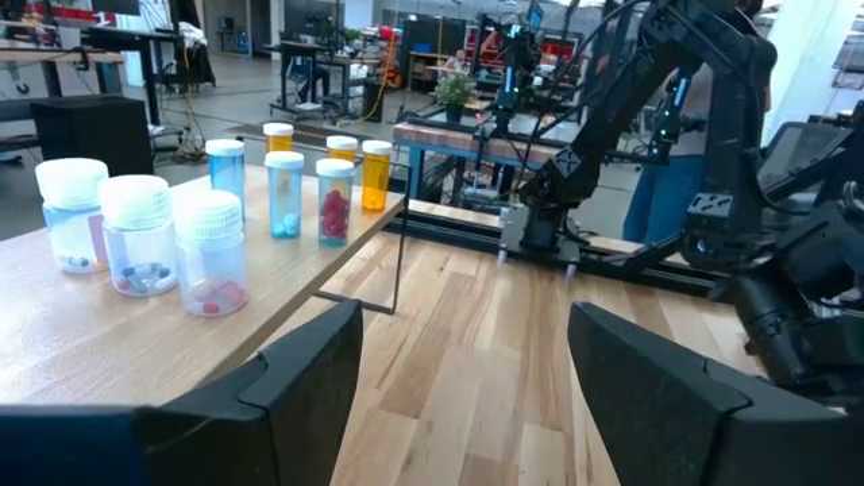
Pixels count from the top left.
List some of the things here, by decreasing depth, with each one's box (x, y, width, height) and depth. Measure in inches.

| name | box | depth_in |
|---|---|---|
| black box | [362, 78, 23, 45] | 213.4 |
| black box | [31, 96, 123, 81] | 111.3 |
| green potted plant | [433, 73, 42, 50] | 74.0 |
| blue pill bottle | [205, 139, 39, 78] | 12.9 |
| blue pill bottle | [265, 151, 40, 88] | 12.4 |
| clear jar with white lid | [316, 158, 39, 89] | 12.2 |
| clear jar with white lid | [35, 158, 73, 116] | 9.2 |
| clear jar with white lid | [99, 176, 79, 121] | 9.1 |
| clear jar with white lid | [174, 190, 74, 127] | 9.1 |

